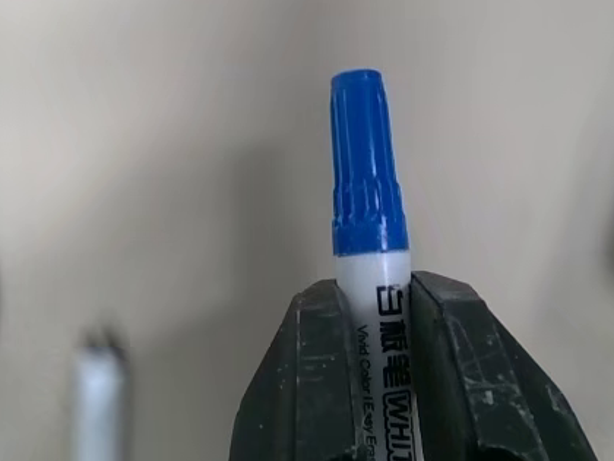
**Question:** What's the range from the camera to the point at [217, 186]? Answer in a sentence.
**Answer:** Looking through the camera, the point at [217, 186] is about 12.8 cm away.

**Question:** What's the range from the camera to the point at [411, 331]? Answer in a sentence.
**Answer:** Looking through the camera, the point at [411, 331] is about 9.3 cm away.

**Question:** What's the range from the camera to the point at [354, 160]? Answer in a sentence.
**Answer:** Looking through the camera, the point at [354, 160] is about 9.7 cm away.

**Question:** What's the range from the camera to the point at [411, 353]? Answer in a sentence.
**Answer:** Looking through the camera, the point at [411, 353] is about 9.3 cm away.

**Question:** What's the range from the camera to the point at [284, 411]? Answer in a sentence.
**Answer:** Looking through the camera, the point at [284, 411] is about 6.7 cm away.

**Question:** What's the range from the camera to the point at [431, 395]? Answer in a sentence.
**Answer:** Looking through the camera, the point at [431, 395] is about 7.7 cm away.

